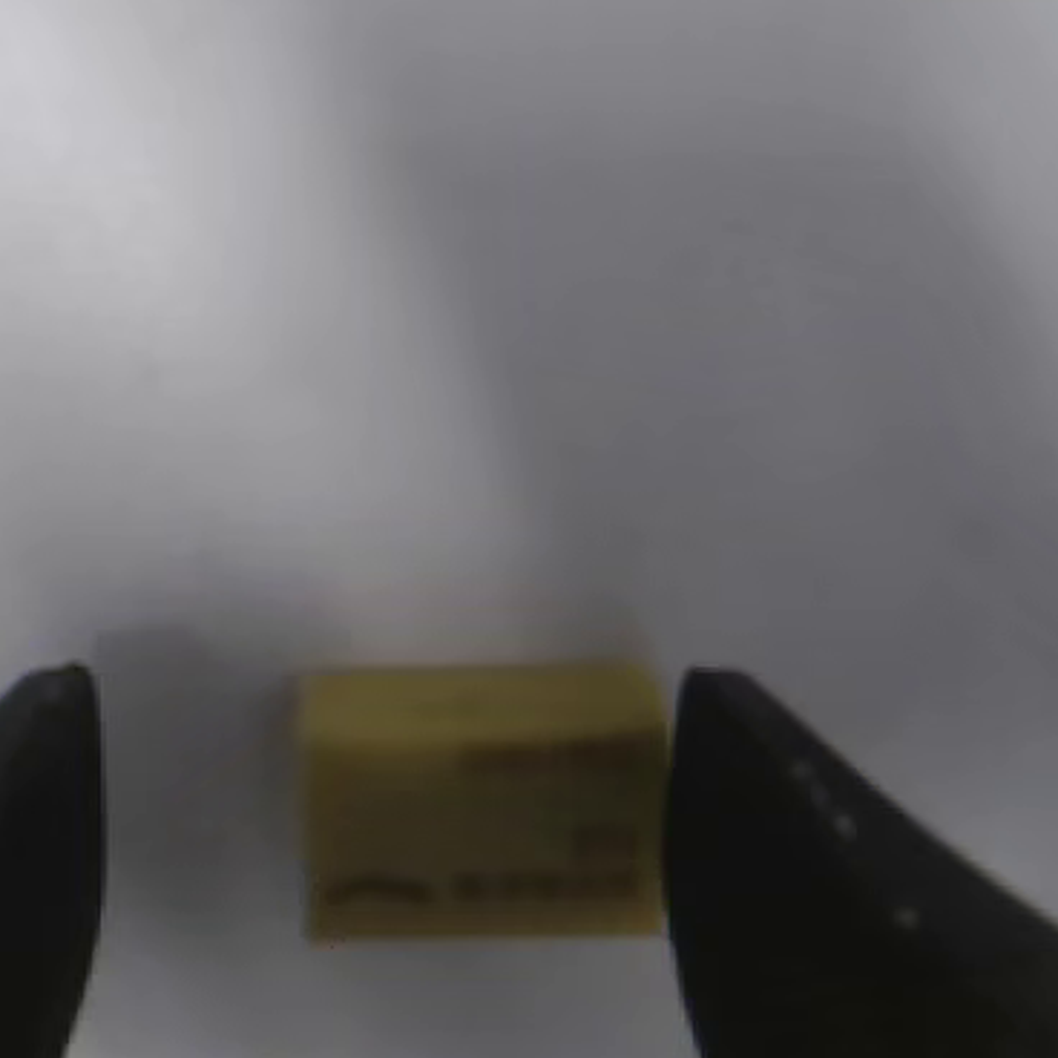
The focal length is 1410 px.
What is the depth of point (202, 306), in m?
0.123
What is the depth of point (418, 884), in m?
0.126
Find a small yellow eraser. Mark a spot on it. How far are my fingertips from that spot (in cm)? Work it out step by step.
Where the fingertips would meet: pixel (383, 810), depth ~ 12.0 cm
Small yellow eraser: pixel (472, 800), depth ~ 12.4 cm
Ahead = object depth - fingertip depth = 12.4 - 12.0 = 0.4 cm
Right of the fingertips ~ 0.8 cm
Down from the fingertips ~ 0.0 cm
Straight-line distance = sqrt(ahead**2 + right**2 + down**2) = sqrt(0.4**2 + 0.8**2 + 0.0**2) = 0.9 cm
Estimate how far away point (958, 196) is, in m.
0.120
